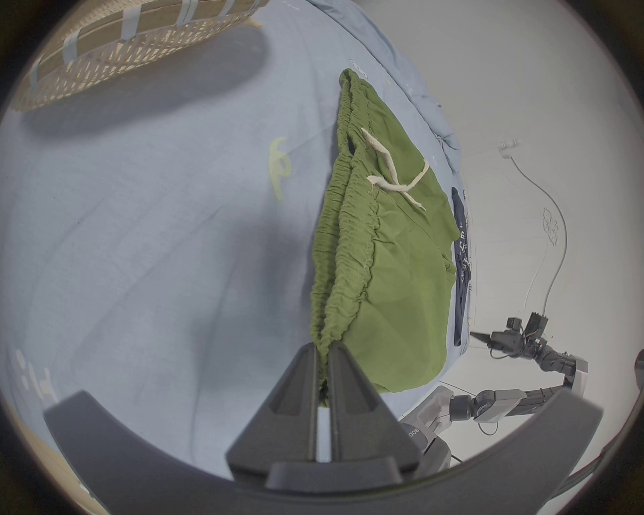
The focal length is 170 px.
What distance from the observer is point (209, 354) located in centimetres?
8.6

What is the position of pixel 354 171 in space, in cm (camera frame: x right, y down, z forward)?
(2.7, -7.1, 13.2)

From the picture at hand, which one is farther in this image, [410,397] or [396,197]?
[410,397]

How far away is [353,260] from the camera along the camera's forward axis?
11.3 cm

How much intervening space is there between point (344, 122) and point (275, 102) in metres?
0.07

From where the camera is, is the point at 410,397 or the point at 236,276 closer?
the point at 236,276

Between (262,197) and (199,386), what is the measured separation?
13.2 centimetres

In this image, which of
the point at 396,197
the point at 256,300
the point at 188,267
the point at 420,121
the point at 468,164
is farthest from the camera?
the point at 468,164

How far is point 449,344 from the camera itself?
463mm

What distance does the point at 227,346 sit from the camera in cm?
9.4

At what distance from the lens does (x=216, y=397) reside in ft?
0.27

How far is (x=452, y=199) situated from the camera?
0.61 meters

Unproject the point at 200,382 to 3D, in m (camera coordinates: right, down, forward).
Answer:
(-0.075, 0.078, 0.079)

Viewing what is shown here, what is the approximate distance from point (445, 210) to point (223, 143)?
0.49 m

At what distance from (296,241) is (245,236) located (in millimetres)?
38

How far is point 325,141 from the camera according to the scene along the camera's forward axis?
0.512 feet

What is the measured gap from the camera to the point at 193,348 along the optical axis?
0.264ft

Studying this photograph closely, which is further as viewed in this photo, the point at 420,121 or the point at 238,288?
the point at 420,121

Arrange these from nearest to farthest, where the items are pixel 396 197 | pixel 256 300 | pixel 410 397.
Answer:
pixel 256 300 < pixel 396 197 < pixel 410 397

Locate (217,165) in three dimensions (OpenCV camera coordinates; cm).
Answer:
(-6.9, -6.1, 9.6)

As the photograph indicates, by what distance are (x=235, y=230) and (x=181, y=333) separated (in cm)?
7.1

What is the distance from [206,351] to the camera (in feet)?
0.28

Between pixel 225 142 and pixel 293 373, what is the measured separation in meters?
0.15
